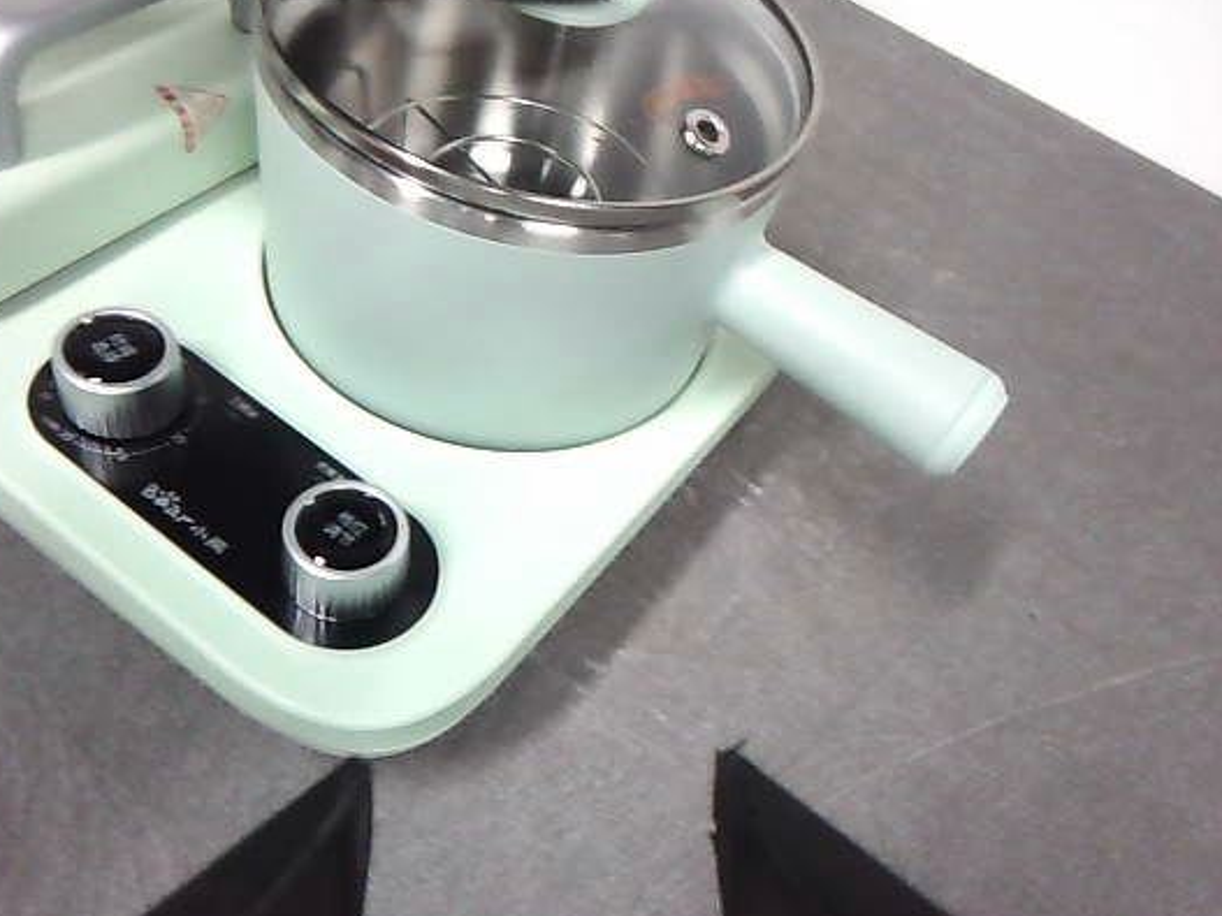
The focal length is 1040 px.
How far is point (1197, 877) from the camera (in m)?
0.348
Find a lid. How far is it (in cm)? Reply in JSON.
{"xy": [508, 119], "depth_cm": 35.3}
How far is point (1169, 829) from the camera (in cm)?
35.7
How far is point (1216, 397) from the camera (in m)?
0.495
